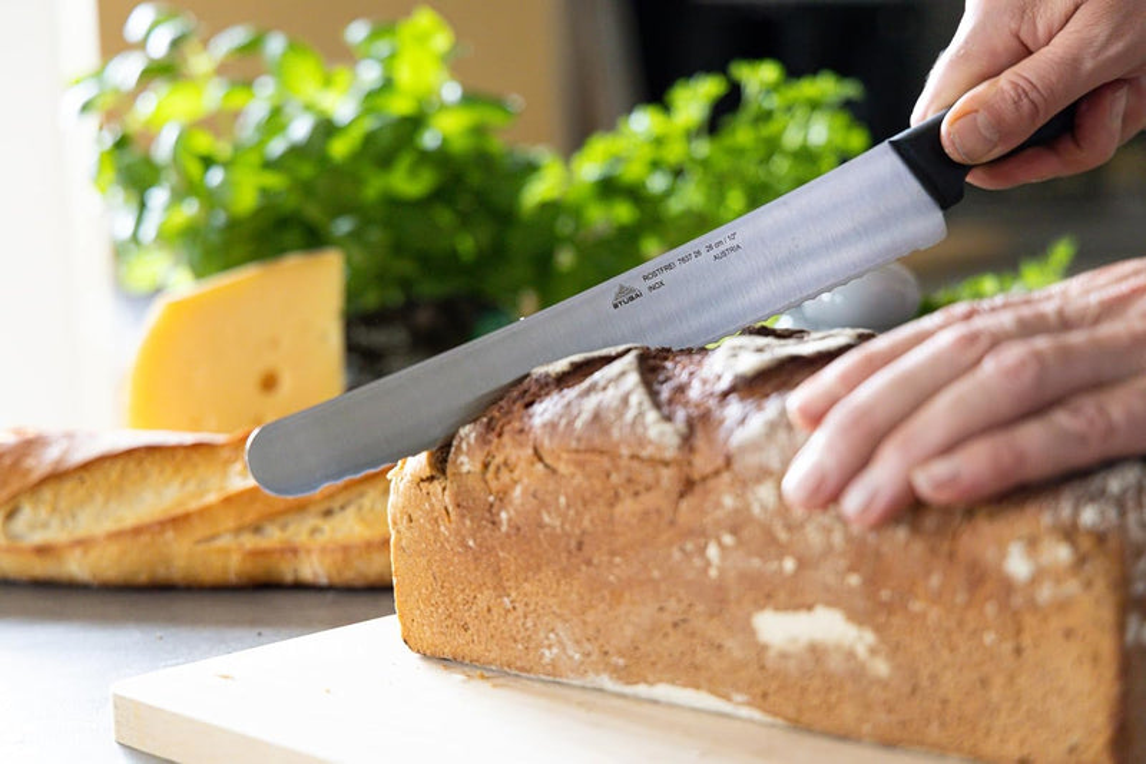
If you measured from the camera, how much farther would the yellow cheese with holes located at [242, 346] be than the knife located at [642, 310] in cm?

35.9cm.

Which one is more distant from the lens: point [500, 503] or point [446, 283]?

Point [446, 283] lies farther out.

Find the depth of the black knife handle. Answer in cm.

It's 69.7cm away.

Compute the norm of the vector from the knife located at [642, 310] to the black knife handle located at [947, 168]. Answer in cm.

approx 11.2cm

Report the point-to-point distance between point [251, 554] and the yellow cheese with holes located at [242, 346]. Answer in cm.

Somewhere around 22.2cm.

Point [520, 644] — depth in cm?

Estimated at 69.3cm.

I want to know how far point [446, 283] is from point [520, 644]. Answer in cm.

47.1cm

